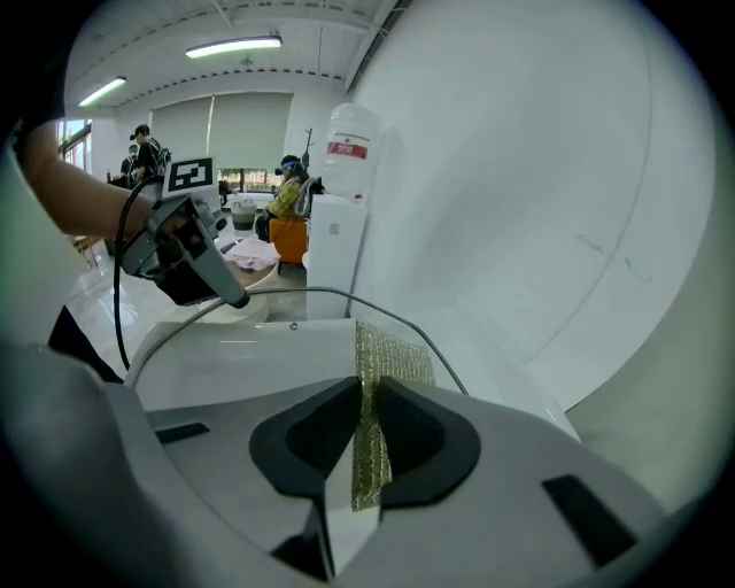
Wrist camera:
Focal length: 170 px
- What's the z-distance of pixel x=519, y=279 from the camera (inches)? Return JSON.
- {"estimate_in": 9}
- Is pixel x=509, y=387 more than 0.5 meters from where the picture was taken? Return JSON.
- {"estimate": false}
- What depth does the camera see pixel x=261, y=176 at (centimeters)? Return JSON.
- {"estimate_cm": 291}
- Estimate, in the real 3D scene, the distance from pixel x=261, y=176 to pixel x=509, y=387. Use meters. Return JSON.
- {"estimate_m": 4.55}
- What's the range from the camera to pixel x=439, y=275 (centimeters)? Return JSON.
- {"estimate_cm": 41}
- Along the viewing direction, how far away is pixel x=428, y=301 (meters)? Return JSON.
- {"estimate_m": 0.45}
